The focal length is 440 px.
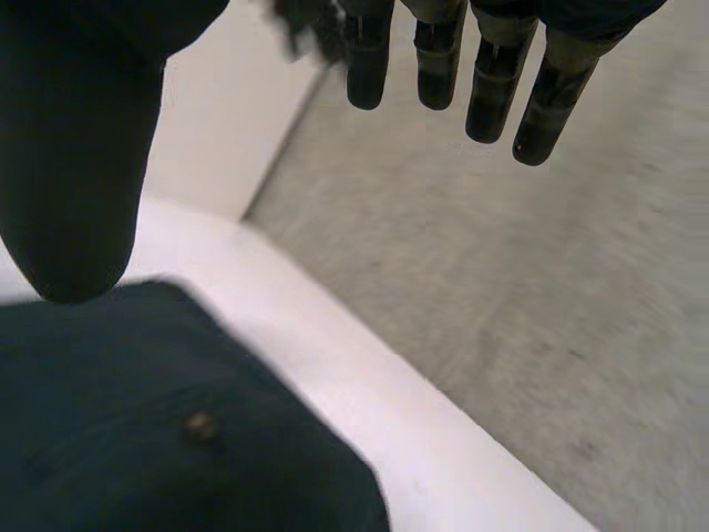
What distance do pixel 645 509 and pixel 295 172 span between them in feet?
2.622

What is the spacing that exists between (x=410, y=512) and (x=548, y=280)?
377 millimetres

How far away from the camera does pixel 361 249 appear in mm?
811

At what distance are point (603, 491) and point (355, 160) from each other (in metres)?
0.655

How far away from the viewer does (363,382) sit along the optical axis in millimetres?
585

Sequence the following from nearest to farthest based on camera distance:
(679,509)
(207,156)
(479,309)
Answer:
(679,509)
(479,309)
(207,156)

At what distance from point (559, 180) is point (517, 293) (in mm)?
175

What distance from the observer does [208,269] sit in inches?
26.62

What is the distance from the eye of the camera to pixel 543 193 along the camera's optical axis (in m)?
0.642

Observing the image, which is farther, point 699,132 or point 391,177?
point 391,177

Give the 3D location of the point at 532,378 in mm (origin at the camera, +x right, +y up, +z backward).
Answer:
(257, -164, -614)

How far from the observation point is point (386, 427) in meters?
0.509

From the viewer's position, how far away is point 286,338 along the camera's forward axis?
60.0cm

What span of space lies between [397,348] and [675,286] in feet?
1.309

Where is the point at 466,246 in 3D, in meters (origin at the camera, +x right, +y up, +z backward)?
(0.185, 0.025, -0.696)

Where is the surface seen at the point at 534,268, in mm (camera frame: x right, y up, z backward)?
(268, -9, -634)

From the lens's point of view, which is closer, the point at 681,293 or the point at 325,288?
the point at 681,293

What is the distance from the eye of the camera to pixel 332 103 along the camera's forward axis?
905 millimetres

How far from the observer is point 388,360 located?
0.692m

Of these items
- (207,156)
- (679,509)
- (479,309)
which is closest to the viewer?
(679,509)

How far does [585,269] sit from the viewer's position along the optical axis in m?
0.596

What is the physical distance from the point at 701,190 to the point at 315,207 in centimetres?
62.0

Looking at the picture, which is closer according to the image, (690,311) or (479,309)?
(690,311)
